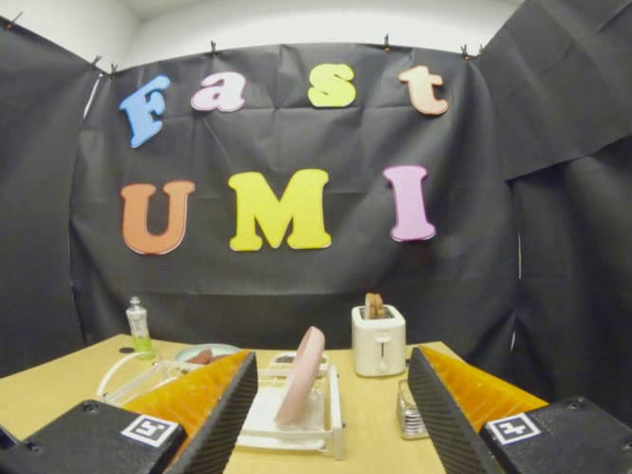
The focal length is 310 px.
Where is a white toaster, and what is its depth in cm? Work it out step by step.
Position in the image: (379, 341)
Edge pixels: (352, 341), (405, 339)
Span in the image = √((405 - 352)² + (341 - 339)²) = 53 px
Physical span ≈ 12.2 cm
Depth = focal length × physical span / span in the image = 310 × 12.2 / 53 = 71.4 cm
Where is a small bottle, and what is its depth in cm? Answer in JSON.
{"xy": [138, 329], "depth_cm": 68.4}
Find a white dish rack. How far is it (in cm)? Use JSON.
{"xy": [300, 433], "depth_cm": 31.9}
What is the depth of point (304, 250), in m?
1.043
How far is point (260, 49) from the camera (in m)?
1.109
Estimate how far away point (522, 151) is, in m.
0.945
